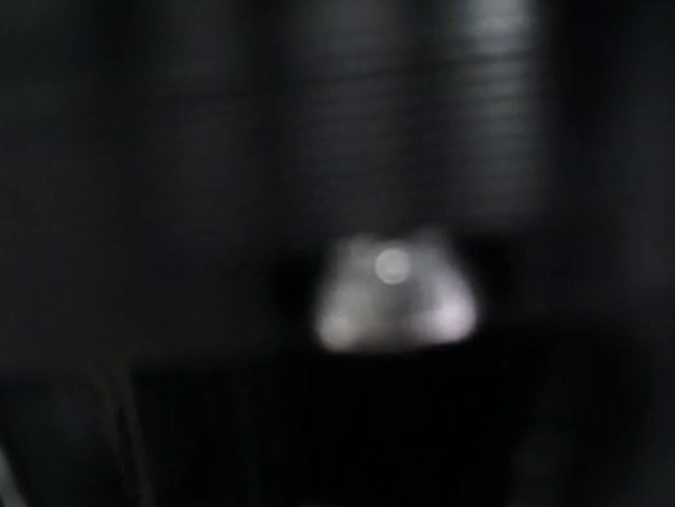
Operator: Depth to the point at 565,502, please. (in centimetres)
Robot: 5.0 cm
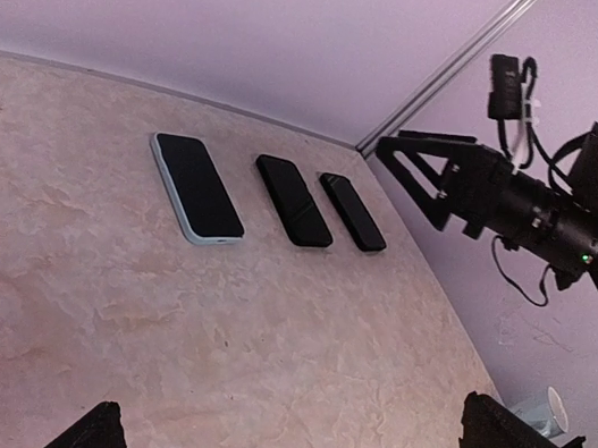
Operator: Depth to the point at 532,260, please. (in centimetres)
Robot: 69.7 cm
